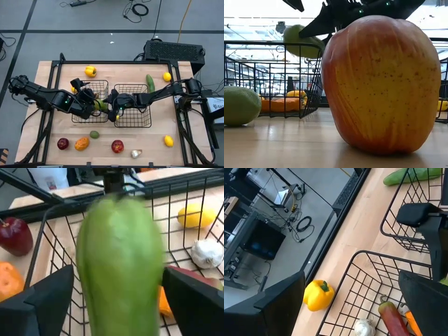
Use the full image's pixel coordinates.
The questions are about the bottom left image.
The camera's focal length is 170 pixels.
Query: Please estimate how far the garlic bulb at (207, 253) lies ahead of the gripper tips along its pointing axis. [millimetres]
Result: About 139 millimetres
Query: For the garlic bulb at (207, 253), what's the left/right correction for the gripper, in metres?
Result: 0.146 metres to the right
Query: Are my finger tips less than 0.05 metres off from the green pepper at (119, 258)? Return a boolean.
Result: True
